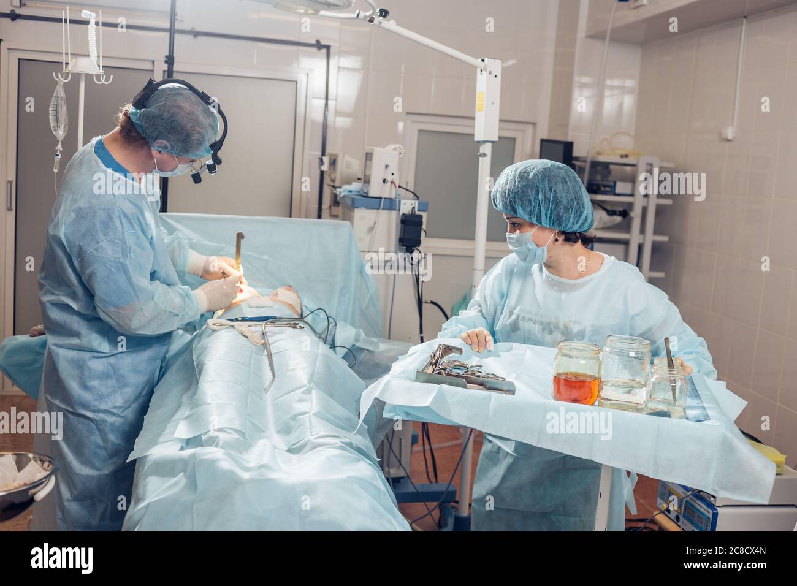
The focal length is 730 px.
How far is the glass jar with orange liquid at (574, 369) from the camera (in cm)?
152.0
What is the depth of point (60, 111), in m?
3.02
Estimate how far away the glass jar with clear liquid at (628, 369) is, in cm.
155.9
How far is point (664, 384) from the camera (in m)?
1.46
